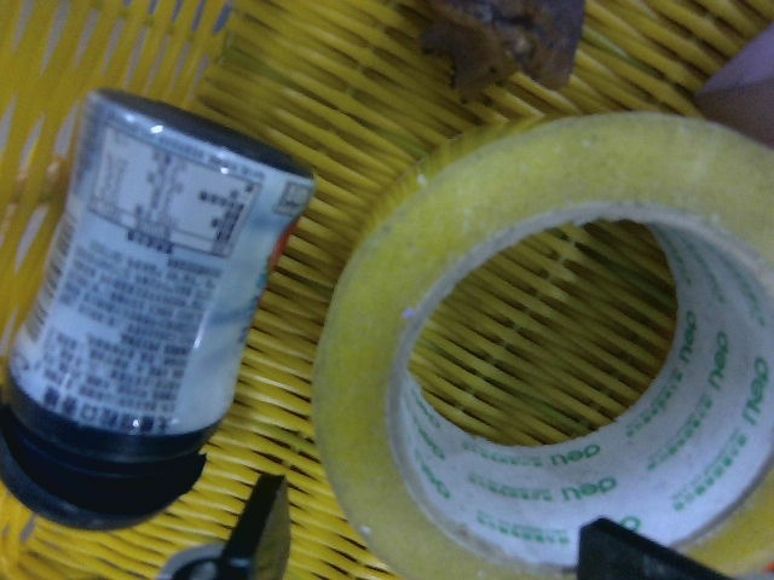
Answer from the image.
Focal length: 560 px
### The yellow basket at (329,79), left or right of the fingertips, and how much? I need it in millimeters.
Left by 27 millimeters

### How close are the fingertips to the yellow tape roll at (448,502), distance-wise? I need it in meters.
Roughly 0.024 meters

